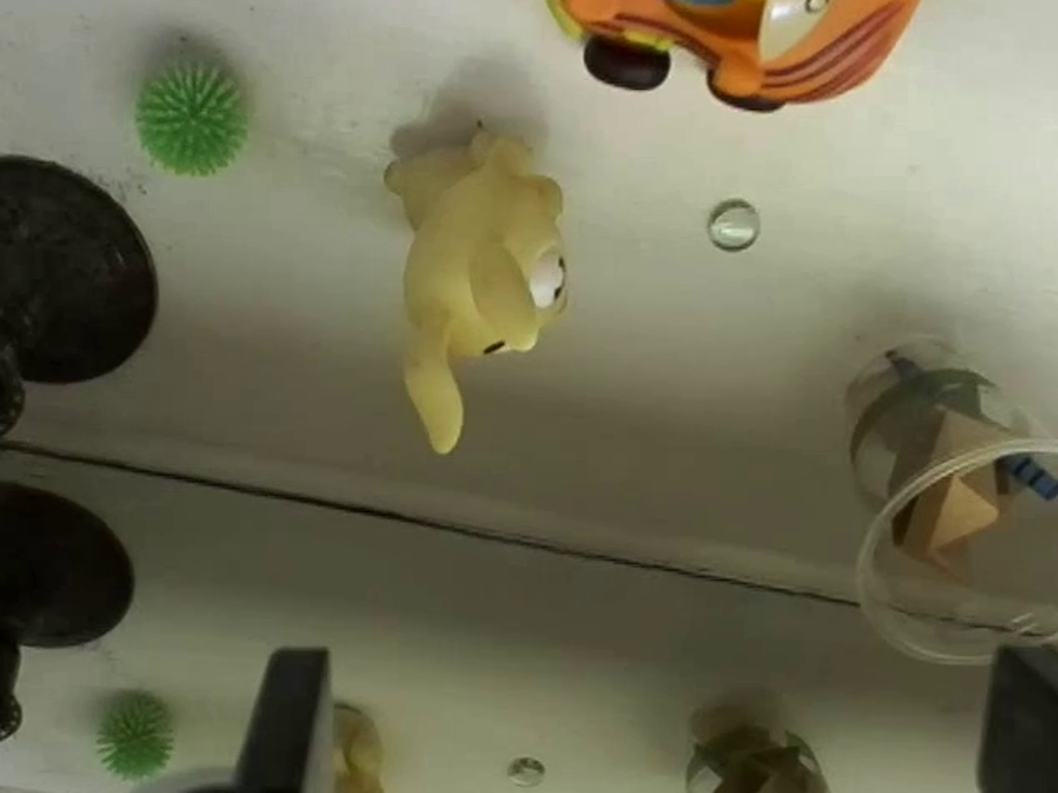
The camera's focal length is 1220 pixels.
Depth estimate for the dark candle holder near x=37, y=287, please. 47.6 cm.
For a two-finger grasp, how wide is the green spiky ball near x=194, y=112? 3.8 cm.
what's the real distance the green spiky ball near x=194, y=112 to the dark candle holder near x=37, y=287 10.4 cm.
